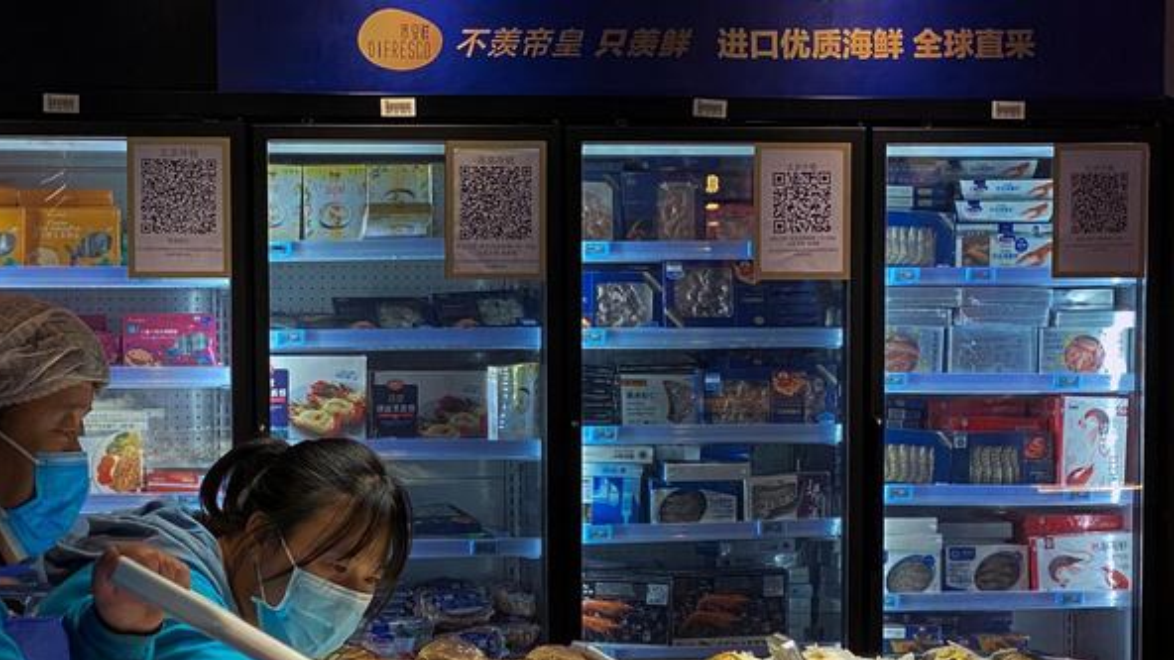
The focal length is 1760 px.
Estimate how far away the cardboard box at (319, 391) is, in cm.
517.2
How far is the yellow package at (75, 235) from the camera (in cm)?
495.7
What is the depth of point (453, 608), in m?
5.195
